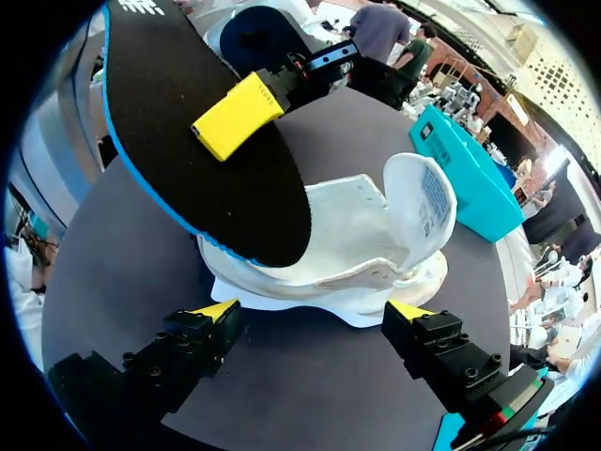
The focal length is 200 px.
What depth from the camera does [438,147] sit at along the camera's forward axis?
39.6 cm

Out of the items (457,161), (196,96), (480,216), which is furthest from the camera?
(480,216)

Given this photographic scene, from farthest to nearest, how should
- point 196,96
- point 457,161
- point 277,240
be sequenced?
point 457,161 → point 277,240 → point 196,96

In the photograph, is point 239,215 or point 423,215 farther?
point 423,215

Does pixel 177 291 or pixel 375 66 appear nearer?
pixel 177 291

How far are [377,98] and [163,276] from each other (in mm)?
1841

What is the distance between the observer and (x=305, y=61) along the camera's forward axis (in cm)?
10.2

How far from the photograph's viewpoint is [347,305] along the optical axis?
0.534 feet

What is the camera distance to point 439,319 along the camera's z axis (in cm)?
7.1

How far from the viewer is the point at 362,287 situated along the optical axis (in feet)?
0.422

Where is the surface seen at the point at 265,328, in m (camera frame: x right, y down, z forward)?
(-0.048, 0.097, 0.176)

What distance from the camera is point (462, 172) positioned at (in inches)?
12.04

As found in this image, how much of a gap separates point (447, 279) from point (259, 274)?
317mm

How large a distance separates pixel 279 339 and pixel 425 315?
0.481ft

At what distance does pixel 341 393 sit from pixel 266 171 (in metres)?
0.220

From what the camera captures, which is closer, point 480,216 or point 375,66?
point 480,216

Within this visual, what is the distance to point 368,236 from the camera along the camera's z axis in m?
0.170

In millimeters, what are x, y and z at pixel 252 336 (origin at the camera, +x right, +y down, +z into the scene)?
(-60, 104, 168)

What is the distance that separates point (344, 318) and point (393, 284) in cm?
8.1

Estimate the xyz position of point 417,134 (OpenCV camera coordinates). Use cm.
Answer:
(32.6, -30.2, 50.5)

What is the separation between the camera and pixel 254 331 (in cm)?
17.1

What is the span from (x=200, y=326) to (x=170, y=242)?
0.564ft

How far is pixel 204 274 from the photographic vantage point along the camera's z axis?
0.183 meters
